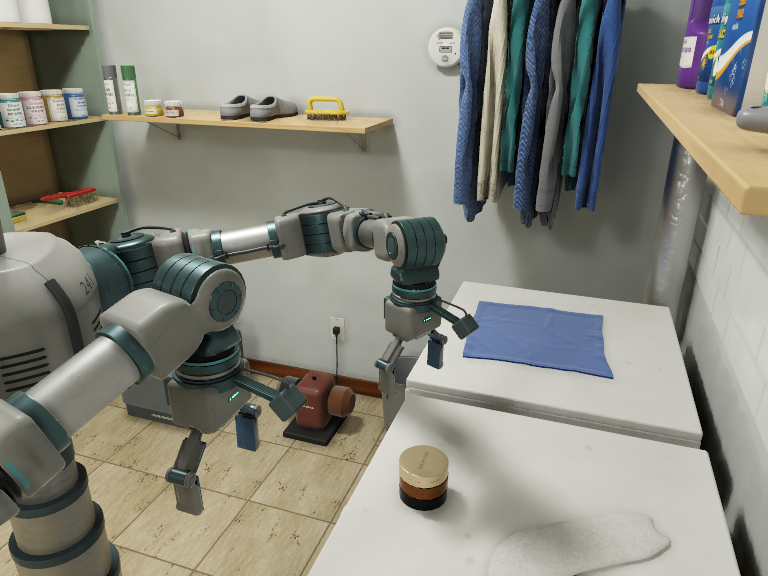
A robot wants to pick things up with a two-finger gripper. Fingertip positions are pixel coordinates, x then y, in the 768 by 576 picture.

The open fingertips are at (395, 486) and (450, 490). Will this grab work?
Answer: Yes

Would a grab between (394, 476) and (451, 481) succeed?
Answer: Yes

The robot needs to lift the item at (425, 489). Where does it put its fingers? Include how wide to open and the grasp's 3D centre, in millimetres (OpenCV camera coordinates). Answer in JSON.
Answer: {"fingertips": [[394, 474], [452, 478]], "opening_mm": 90, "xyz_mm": [61, 292, 906]}

